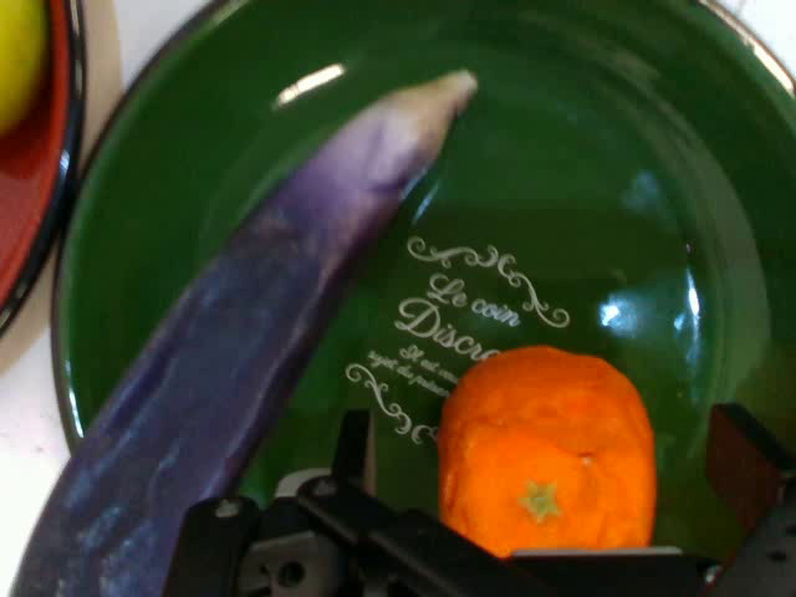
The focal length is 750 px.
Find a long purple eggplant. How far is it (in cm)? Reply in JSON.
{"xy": [263, 337], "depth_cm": 19.3}
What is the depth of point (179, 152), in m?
0.229
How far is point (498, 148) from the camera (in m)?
0.231
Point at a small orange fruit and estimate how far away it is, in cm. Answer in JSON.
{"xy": [547, 440], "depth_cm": 18.4}
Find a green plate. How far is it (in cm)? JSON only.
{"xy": [622, 149], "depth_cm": 22.4}
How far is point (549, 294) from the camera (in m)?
0.230
